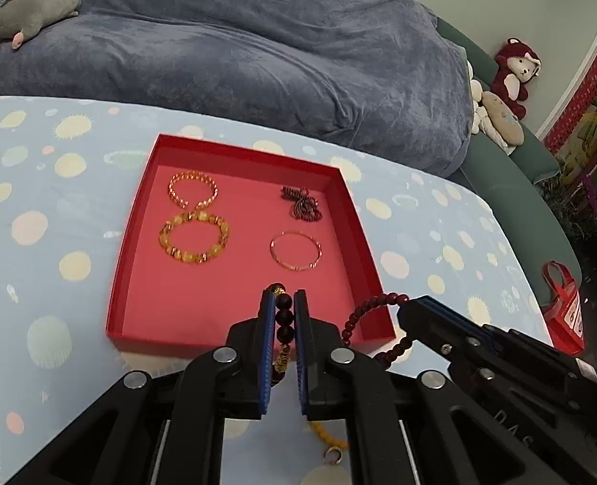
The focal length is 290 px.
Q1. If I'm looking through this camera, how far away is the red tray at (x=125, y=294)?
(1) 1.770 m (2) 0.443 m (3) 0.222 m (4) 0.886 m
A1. 3

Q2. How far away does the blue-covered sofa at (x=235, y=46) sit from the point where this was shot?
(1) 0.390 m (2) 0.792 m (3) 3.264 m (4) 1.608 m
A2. 2

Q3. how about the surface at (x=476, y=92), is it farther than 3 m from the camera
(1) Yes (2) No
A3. 2

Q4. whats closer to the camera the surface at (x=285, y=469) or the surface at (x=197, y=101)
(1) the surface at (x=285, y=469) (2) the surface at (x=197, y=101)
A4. 1

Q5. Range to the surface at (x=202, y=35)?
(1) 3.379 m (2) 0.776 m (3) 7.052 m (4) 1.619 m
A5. 2

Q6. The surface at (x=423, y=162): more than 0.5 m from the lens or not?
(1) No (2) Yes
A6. 2

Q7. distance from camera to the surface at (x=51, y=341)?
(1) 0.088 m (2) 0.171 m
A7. 2

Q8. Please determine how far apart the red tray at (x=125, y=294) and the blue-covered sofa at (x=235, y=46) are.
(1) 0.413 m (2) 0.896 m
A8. 2

